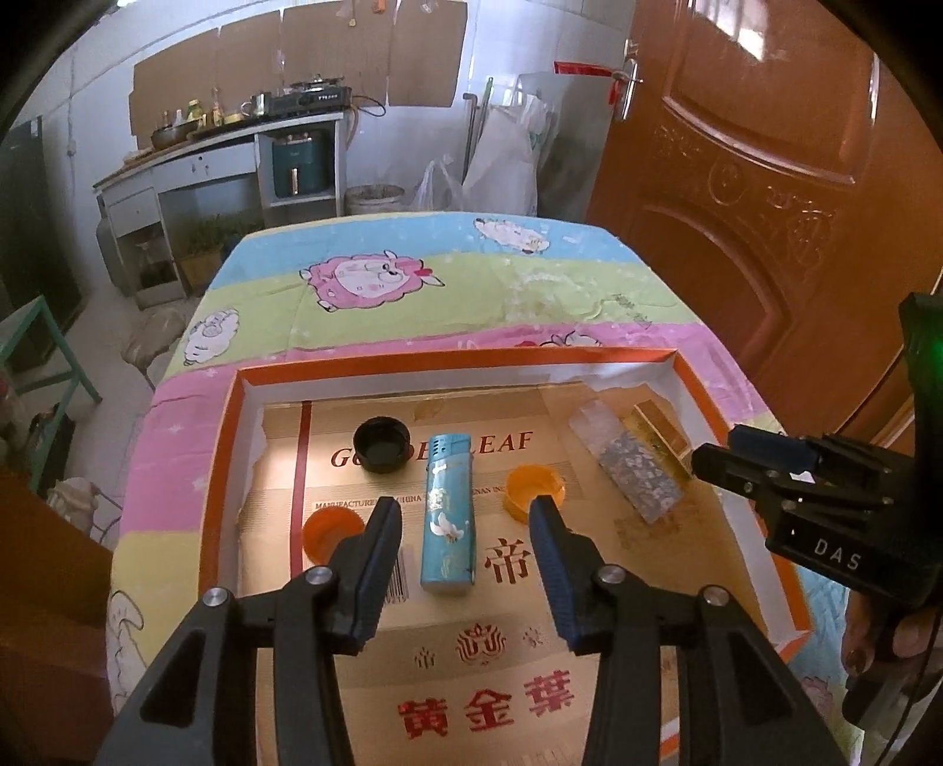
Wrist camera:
Question: Measured against the blue lighter at (x=448, y=513), does the orange-rimmed cardboard tray at (x=227, y=448) sit left or right in the frame?
[1] left
[2] right
Answer: [1] left

Question: Imagine someone sliding the orange-rimmed cardboard tray at (x=227, y=448) over to the black cap at (x=382, y=451). Right or left, in the image?
[1] left
[2] right
Answer: [2] right

Question: Is the width of the black cap at (x=382, y=451) under 6.5 cm?
[1] No
[2] Yes
Answer: [2] Yes

Question: From what you can see, is the blue lighter at (x=448, y=513) narrow enough to fit between fingers opened to 0.95 cm?
[1] Yes
[2] No
Answer: [2] No

